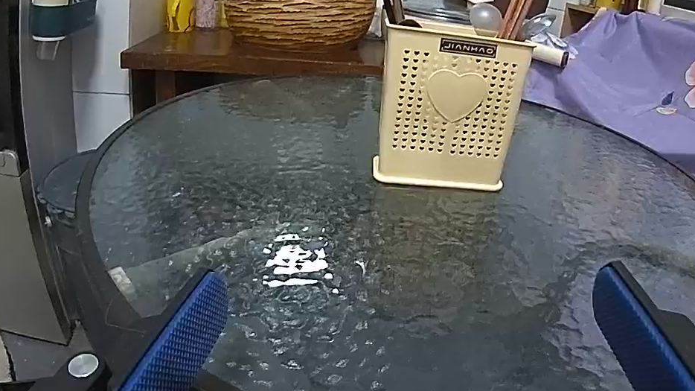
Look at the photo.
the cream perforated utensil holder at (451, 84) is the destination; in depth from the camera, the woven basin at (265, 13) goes closer
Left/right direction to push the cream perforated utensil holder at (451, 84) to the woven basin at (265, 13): left.
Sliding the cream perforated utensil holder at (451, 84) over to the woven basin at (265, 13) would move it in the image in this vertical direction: up.
